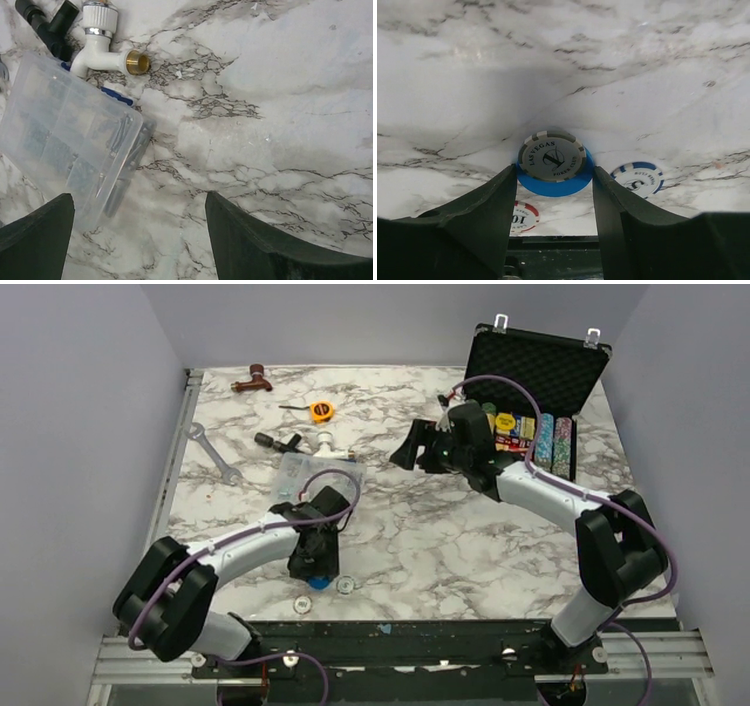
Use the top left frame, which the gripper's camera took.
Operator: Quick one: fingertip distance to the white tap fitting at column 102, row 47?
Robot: The Euclidean distance from the gripper fingertips to the white tap fitting at column 102, row 47 is 0.226 m.
